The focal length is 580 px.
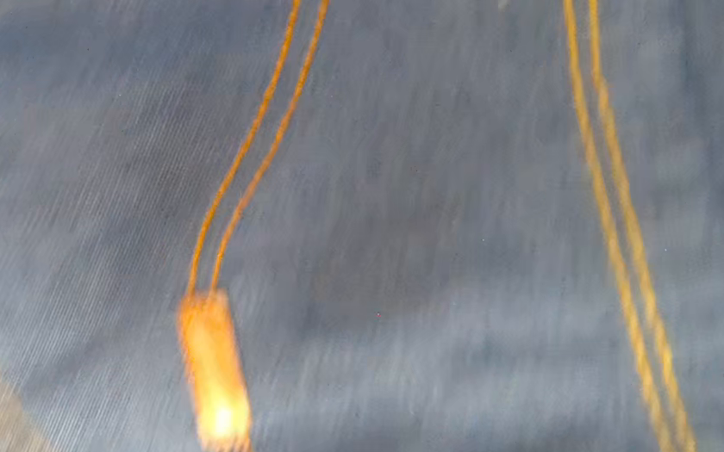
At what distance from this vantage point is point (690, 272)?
120mm

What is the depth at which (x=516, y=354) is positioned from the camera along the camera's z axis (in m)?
0.123

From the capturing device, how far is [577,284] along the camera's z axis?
4.72 inches

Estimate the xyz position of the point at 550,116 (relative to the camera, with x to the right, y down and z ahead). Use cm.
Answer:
(2.9, -1.7, 11.4)

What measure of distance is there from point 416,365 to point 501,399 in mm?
16

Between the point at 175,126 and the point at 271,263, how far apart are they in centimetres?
3.2

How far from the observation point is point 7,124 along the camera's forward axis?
0.104 meters

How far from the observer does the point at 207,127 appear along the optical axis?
0.361 ft

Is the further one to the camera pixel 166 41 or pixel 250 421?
pixel 250 421

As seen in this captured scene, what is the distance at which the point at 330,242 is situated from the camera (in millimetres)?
118

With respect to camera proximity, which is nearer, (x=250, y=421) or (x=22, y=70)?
(x=22, y=70)

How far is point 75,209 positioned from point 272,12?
0.178 ft

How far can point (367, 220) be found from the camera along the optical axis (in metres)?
0.117

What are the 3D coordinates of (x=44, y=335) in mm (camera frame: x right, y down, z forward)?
(-70, 23, 116)

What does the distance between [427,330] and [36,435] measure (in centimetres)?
9.0

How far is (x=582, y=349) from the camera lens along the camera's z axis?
123 millimetres

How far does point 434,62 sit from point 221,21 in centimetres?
3.8

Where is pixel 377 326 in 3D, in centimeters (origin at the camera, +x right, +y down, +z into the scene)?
(0.2, 1.9, 12.3)

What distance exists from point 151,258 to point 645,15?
92mm

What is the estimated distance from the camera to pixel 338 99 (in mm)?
110
